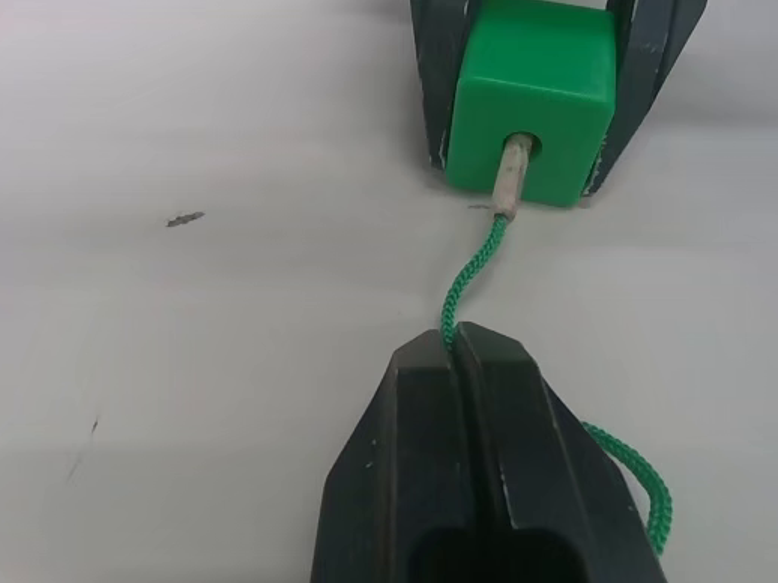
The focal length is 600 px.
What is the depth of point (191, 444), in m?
0.094
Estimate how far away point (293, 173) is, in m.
0.127
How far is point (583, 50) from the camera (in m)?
0.111
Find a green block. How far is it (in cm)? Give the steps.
Position in the image: (536, 75)
Edge pixels: (456, 88), (612, 113)
Size in pixels = √((612 - 456)² + (113 - 88)²) = 158 px
True size ≈ 2.8 cm
Distance from the camera = focal length × true size / size in pixels = 600 × 2.8 / 158 = 10.6 cm
